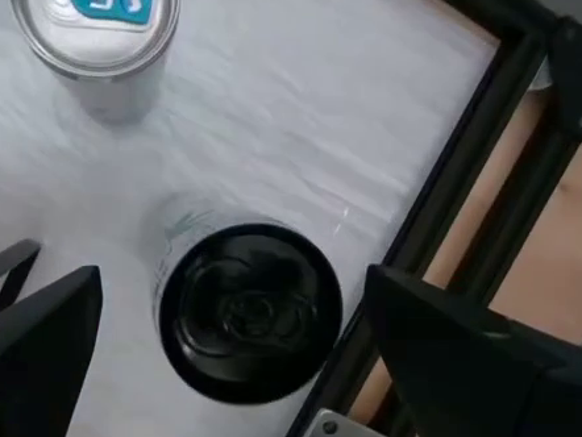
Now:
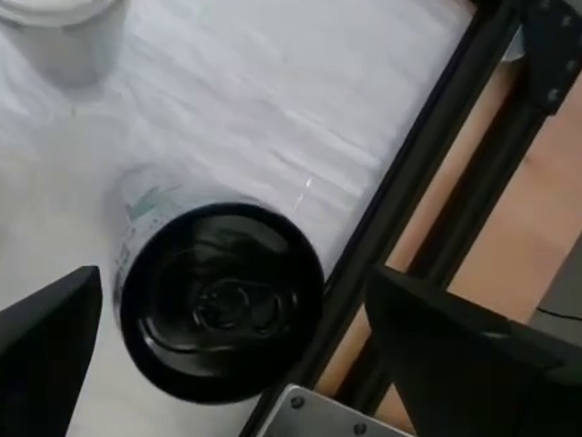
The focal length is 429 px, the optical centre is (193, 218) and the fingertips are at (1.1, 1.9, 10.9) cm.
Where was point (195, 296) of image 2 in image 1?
[224, 306]
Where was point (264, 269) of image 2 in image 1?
[286, 283]
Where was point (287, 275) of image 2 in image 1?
[307, 289]
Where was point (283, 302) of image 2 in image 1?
[304, 313]
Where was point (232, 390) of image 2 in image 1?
[258, 393]
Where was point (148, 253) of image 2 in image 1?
[182, 267]
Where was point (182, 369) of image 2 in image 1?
[213, 374]
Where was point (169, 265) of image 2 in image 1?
[201, 278]
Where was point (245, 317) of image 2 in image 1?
[269, 326]
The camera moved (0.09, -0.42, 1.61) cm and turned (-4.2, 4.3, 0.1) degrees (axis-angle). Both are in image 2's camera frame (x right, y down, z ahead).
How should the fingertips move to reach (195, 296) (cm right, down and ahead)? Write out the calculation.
Same point in image 1: (224, 306)
Lens distortion: small
Without the rotation = (224, 306) rotated by (4.2, -4.3, -0.1) degrees = (192, 273)
Parallax in y = 273 - 296 = -23 px
Pixels from centre = 273 - 218 = 55 px
Depth = (focal length · move down - pixels from centre · move ahead) / parallax = (429 · (-0.42) - 55 · 1.61) / (-23) = (-180.18 - 88.55) / (-23) = -268.73 / (-23) = 11.7 cm
Right of the camera = (x - centre x) · depth / focal length = (195 - 193) · 11.7 / 429 = 0.1 cm
Down from the camera = (y - centre y) · depth / focal length = (296 - 218) · 11.7 / 429 = 2.1 cm
Offset = (right, down, depth) - fingertips = (0.1, 2.1, 11.7) - (1.1, 1.9, 10.9) = (-1.0, 0.2, 0.8) cm
Would the fingertips close on that exact spot? maybe
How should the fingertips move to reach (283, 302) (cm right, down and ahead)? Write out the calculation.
Same point in image 1: (304, 313)
Lens distortion: small
Without the rotation = (304, 313) rotated by (4.2, -4.3, -0.1) degrees = (269, 279)
Parallax in y = 279 - 302 = -23 px
Pixels from centre = 279 - 218 = 61 px
Depth = (focal length · move down - pixels from centre · move ahead) / parallax = (429 · (-0.42) - 61 · 1.61) / (-23) = (-180.18 - 98.21) / (-23) = -278.39 / (-23) = 12.1 cm
Right of the camera = (x - centre x) · depth / focal length = (283 - 193) · 12.1 / 429 = 2.5 cm
Down from the camera = (y - centre y) · depth / focal length = (302 - 218) · 12.1 / 429 = 2.4 cm
Offset = (right, down, depth) - fingertips = (2.5, 2.4, 12.1) - (1.1, 1.9, 10.9) = (1.4, 0.5, 1.2) cm
Would the fingertips close on that exact spot? maybe
